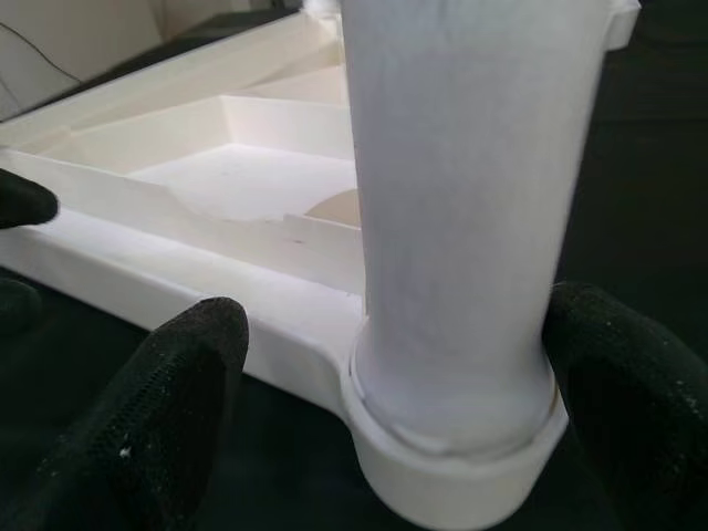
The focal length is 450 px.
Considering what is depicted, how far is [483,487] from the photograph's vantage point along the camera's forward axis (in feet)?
0.295

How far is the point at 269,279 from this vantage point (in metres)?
0.202

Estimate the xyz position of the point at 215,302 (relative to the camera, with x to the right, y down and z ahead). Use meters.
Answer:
(-0.029, 0.009, 0.094)

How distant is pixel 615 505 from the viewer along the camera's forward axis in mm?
71

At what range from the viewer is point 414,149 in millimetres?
63

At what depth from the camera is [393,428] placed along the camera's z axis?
92 mm

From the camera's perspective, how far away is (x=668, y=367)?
64mm

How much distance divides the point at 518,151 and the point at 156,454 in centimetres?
6.5

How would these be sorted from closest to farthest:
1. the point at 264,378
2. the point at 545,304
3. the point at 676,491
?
the point at 676,491 < the point at 545,304 < the point at 264,378

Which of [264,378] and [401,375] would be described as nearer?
[401,375]

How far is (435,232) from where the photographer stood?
0.068m

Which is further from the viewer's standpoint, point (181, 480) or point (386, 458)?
point (386, 458)

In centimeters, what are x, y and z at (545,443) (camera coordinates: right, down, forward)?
(3.9, 3.7, 9.2)

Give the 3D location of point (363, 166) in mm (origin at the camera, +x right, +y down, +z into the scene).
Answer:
(1, -15, 70)

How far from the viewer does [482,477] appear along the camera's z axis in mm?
88

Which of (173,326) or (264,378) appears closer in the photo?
(173,326)

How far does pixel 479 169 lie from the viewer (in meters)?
0.062

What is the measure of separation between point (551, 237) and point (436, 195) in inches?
0.83

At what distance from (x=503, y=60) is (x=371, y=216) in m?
0.029

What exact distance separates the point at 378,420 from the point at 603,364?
44 mm

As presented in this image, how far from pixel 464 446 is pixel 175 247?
0.594 ft

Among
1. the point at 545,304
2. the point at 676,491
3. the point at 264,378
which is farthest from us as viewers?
the point at 264,378

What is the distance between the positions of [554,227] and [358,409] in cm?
5.4
